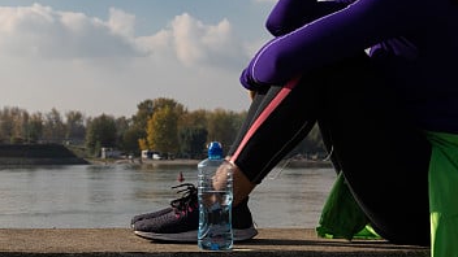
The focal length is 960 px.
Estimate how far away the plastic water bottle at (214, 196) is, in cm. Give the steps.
Opposite edges: (215, 141), (214, 251)
Actual size ≈ 29.0 cm
Apparent size = sqrt((215 - 214)^2 + (251 - 141)^2) = 110 px
Depth = focal length * actual size / apparent size = 960 * 29.0 / 110 = 253.1 cm
